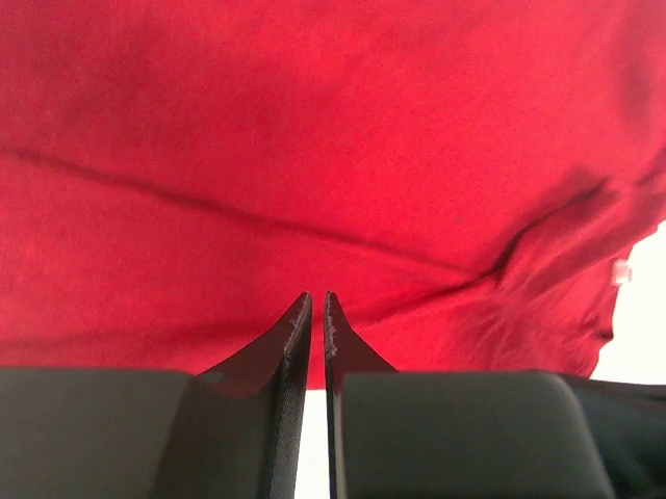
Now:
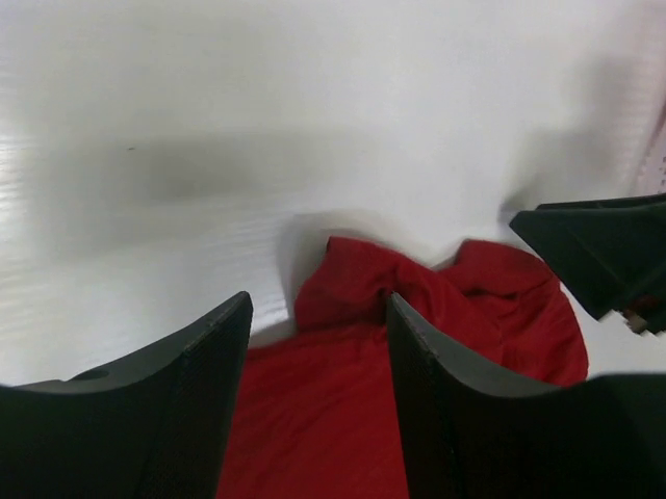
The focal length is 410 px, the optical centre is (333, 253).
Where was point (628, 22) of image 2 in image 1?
out of view
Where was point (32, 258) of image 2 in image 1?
out of view
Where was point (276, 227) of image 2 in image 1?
out of view
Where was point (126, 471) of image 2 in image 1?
on the gripper
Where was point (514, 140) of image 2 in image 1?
out of view
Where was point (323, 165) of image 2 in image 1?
out of view
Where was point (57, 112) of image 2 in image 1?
out of view
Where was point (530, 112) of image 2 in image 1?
out of view
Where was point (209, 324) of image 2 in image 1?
on the gripper
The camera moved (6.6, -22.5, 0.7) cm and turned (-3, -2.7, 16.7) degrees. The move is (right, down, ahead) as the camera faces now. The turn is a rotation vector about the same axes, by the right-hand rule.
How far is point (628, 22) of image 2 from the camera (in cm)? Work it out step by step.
Same point in image 1: out of view, so can't triangulate
Estimated depth ≈ 30.8 cm
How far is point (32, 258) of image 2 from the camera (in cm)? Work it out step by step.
Same point in image 1: out of view, so can't triangulate
Estimated depth ≈ 14.6 cm
